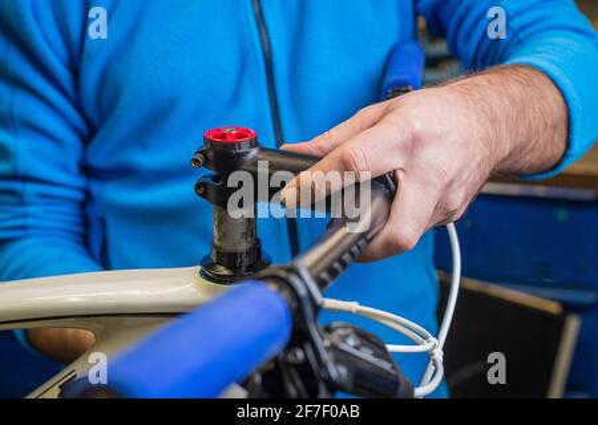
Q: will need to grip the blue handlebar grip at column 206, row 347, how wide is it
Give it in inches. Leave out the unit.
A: 1.5
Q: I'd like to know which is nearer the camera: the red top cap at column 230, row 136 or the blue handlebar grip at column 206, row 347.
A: blue handlebar grip
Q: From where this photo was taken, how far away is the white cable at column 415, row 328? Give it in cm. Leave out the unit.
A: 68.3
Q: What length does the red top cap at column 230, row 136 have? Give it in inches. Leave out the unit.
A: 1.4
